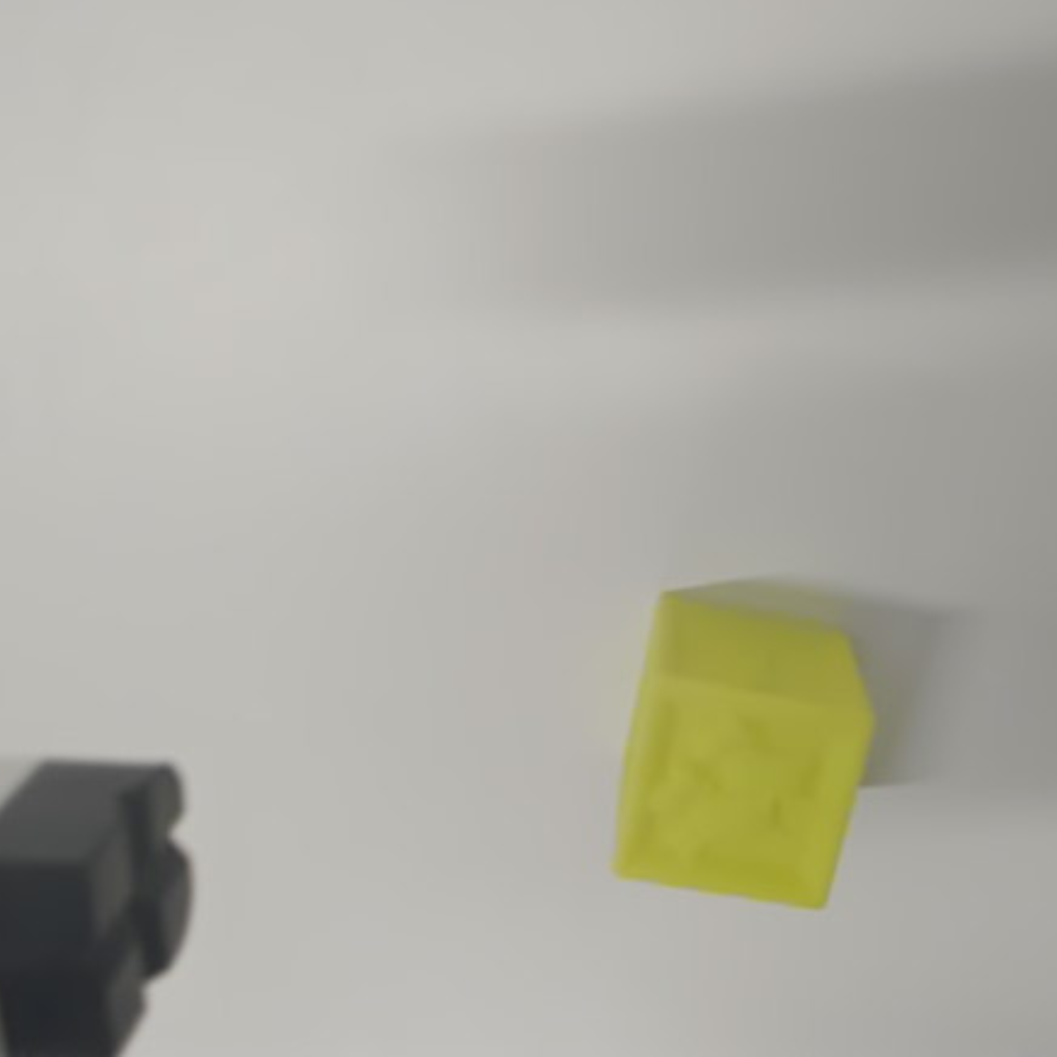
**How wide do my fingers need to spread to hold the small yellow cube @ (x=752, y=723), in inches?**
2.2 in

